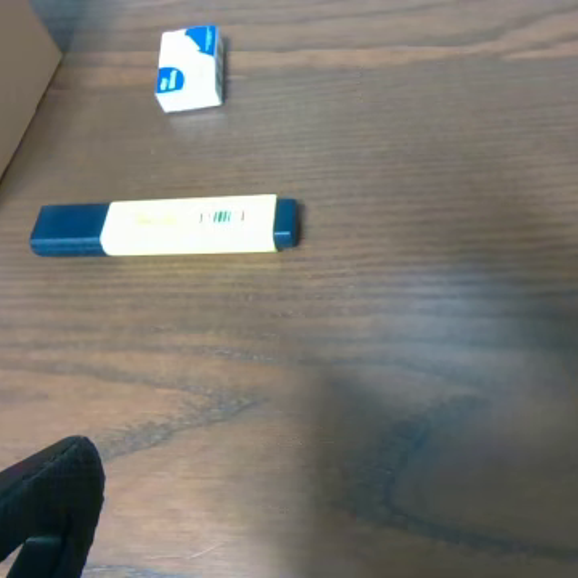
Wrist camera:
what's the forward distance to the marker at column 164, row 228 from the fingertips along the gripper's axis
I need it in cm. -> Around 14 centimetres.
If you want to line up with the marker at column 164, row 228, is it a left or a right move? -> Left.
